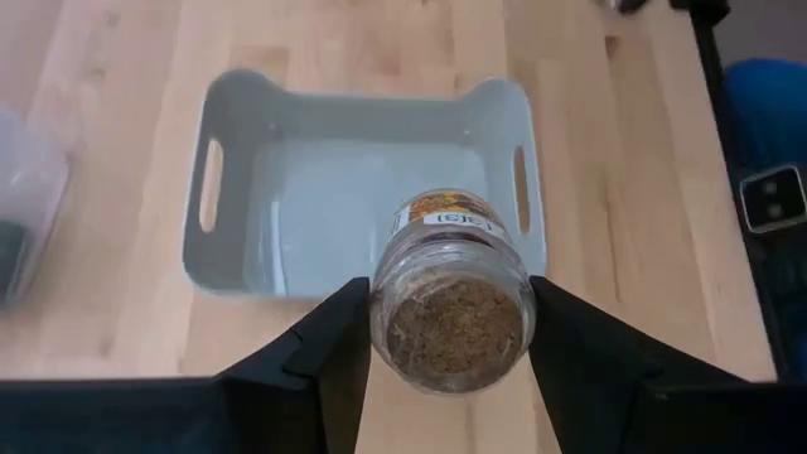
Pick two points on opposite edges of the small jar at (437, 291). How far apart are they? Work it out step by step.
Physical size ≈ 3.6 cm
Edge pixels: (372, 291), (531, 291)
Apparent size = 531 - 372 = 159 px
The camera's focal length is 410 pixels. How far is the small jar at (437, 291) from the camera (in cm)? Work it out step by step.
Distance = focal length × physical size / apparent size = 410 × 3.6 / 159 = 9.3 cm
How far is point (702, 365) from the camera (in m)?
0.063
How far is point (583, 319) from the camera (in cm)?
7.9
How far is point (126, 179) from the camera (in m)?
0.297
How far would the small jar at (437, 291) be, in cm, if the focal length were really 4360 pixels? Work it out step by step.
Distance = focal length × physical size / apparent size = 4360 × 3.6 / 159 = 98.7 cm
